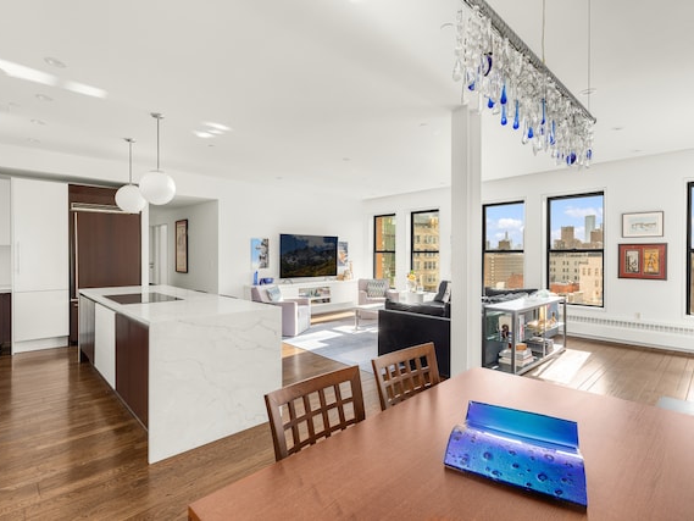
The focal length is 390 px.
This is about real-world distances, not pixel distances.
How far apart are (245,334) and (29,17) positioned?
2319mm

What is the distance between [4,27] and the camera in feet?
7.44

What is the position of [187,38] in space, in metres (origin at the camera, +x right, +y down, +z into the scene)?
(-1.02, -1.42, 2.43)

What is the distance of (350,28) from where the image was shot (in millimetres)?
2362

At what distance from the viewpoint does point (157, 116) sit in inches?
147

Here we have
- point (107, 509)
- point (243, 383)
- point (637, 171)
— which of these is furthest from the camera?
point (637, 171)

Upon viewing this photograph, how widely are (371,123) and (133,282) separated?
4105 mm

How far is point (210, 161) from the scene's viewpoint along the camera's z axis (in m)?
5.59

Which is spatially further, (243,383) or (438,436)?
(243,383)

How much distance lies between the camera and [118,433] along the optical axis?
105 inches

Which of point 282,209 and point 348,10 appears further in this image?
point 282,209

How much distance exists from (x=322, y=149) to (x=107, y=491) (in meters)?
4.11

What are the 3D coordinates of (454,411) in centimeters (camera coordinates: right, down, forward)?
(39, 55, 141)

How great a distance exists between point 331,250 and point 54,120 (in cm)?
556

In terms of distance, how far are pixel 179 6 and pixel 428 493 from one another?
258 cm

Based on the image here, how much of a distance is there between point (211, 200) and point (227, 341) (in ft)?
15.9

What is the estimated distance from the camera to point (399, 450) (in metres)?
1.13

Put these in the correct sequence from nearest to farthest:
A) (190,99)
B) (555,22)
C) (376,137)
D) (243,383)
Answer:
1. (555,22)
2. (243,383)
3. (190,99)
4. (376,137)

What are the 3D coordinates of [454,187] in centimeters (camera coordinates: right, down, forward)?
(102, -70, 374)

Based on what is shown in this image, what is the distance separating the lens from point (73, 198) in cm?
509

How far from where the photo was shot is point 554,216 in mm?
6544

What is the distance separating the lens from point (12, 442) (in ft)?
8.31

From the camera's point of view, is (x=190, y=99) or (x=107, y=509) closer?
(x=107, y=509)
